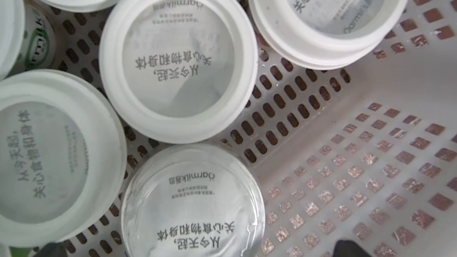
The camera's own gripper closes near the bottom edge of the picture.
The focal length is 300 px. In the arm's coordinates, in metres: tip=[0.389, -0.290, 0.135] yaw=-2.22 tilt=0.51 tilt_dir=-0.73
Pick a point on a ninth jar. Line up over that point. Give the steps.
Ninth jar: at (190, 219)
Where the gripper would land: (194, 197)
Error right in the picture ≈ -0.002 m
Error up in the picture ≈ -0.010 m
Picture right, in the arm's axes = (cos(yaw), sin(yaw)) = (cos(-2.22), sin(-2.22)) = (-0.605, -0.797)
Picture up, in the arm's axes = (-sin(yaw), cos(yaw)) = (0.797, -0.605)
Move = error right × picture right + error up × picture up = -0.002 × (-0.605, -0.797) + (-0.010) × (0.797, -0.605) = (-0.007, 0.008) m
New position = tip + move = (0.389, -0.290) + (-0.007, 0.008) = (0.382, -0.282) m
Length of the move = √((-0.007)² + 0.008²) = 0.011 m
Lined up to begin with (within 0.02 m)? 0.011 < 0.02, so yes
